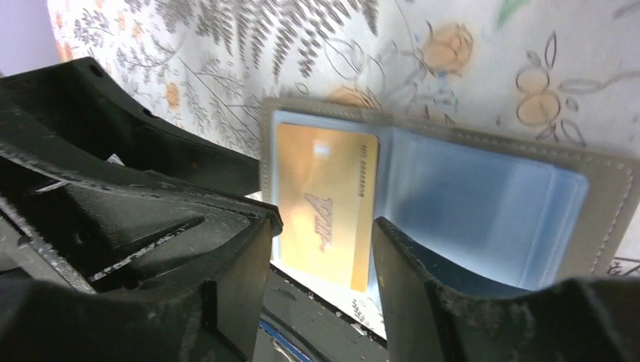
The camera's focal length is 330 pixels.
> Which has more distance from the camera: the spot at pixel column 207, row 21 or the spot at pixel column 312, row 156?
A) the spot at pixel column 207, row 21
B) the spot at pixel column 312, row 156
A
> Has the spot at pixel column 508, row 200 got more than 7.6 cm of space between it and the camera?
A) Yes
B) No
A
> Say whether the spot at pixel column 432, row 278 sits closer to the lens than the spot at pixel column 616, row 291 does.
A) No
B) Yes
A
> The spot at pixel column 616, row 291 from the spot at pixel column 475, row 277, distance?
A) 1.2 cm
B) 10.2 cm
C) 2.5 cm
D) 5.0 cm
D
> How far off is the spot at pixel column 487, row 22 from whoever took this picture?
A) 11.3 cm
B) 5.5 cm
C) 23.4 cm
A
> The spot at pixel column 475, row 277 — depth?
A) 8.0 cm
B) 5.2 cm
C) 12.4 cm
A
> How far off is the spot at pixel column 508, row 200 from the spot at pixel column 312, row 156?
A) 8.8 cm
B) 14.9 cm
A
